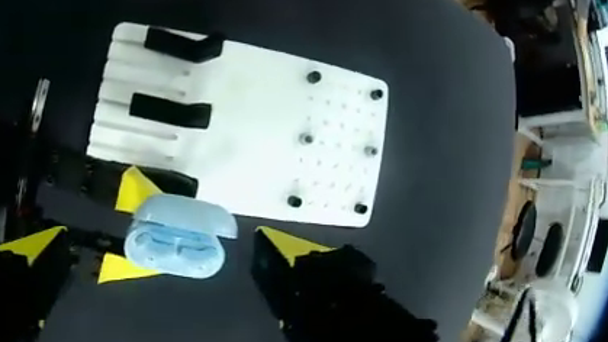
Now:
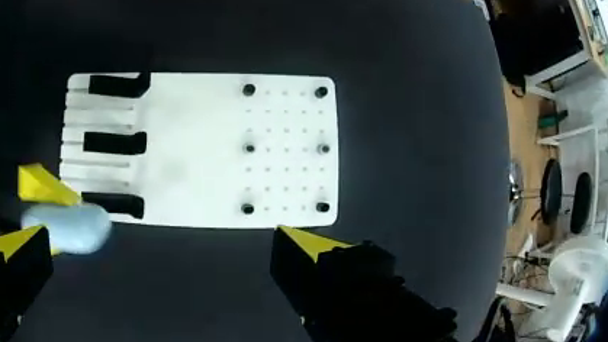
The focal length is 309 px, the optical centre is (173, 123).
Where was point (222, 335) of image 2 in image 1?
[242, 328]
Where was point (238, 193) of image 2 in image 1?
[288, 184]
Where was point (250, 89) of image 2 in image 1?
[315, 76]
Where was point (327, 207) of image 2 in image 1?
[364, 210]
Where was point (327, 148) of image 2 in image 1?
[374, 151]
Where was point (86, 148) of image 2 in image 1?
[132, 112]
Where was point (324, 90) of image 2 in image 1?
[380, 93]
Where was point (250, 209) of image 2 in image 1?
[298, 202]
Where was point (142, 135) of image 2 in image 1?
[205, 107]
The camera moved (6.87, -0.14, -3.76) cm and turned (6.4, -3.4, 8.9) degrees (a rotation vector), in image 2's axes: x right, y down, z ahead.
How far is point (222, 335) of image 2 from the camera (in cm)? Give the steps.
Same point in image 1: (242, 328)
Lens distortion: too large to triangulate
Estimated depth ≈ 27.3 cm
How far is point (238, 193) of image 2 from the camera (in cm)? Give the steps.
Same point in image 1: (288, 184)
Lens distortion: too large to triangulate
Estimated depth ≈ 29.6 cm
